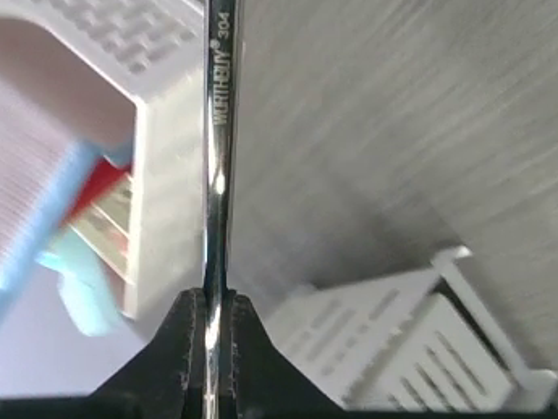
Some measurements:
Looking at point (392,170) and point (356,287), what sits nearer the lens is point (392,170).
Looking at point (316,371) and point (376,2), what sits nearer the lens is point (376,2).
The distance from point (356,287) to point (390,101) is 149 mm.
